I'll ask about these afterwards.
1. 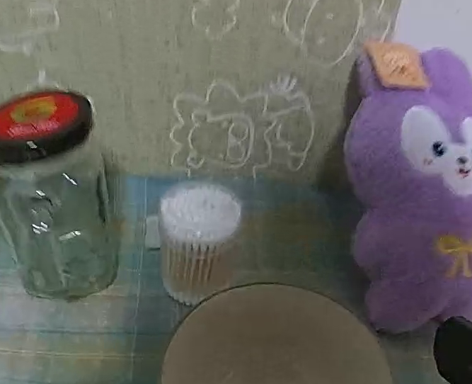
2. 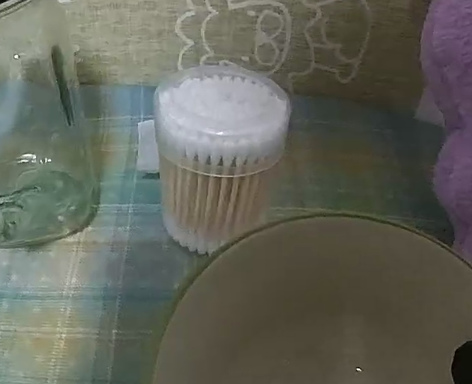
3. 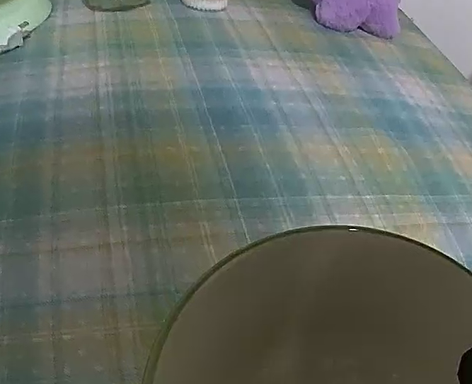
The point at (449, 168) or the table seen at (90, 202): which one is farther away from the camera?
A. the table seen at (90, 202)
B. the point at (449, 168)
B
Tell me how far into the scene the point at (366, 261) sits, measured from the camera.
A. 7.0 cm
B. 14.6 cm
B
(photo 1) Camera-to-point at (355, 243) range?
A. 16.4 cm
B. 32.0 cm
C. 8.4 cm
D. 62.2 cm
B
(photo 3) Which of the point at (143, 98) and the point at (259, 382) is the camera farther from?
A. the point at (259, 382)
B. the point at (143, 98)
B
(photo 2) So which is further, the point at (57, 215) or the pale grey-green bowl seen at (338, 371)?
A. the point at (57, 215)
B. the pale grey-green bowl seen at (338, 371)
A
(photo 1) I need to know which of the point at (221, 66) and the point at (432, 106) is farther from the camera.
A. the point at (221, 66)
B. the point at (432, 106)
A
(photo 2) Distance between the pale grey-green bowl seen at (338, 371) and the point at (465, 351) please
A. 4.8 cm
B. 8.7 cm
A
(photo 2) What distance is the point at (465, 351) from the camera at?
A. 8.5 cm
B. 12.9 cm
B
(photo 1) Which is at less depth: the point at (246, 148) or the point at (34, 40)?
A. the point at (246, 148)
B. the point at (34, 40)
B
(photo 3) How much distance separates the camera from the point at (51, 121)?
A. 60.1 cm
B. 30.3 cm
B
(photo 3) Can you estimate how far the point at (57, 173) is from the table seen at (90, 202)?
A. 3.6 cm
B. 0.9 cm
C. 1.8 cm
A
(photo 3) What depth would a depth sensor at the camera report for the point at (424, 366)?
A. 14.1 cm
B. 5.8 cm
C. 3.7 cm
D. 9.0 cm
A
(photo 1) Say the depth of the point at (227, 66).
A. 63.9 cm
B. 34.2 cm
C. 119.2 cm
B
